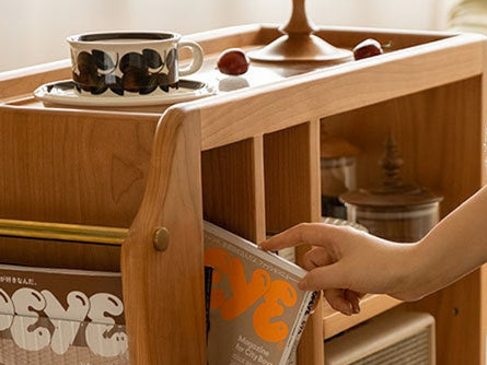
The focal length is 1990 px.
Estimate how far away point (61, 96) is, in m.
1.808
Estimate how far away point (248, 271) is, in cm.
183.5
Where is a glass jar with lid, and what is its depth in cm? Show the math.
Position in the image: (394, 203)
Endpoints: (355, 189), (431, 227)
Span in the image = sqrt((431 - 355)**2 + (227 - 189)**2) = 85 px
True span ~ 9.5 cm
Distance = focal length * true span / span in the image = 1990 * 9.5 / 85 = 222.4 cm
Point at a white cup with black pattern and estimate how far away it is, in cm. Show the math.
Position in the image: (129, 62)
Endpoints: (72, 65), (203, 59)
Span in the image = sqrt((203 - 72)**2 + (65 - 59)**2) = 131 px
True span ~ 11.9 cm
Distance = focal length * true span / span in the image = 1990 * 11.9 / 131 = 180.8 cm
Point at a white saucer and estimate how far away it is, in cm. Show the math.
Position in the image: (113, 99)
Endpoints: (34, 95), (216, 91)
Span in the image = sqrt((216 - 34)**2 + (95 - 91)**2) = 182 px
True span ~ 16.6 cm
Distance = focal length * true span / span in the image = 1990 * 16.6 / 182 = 181.5 cm
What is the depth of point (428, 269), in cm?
174.1
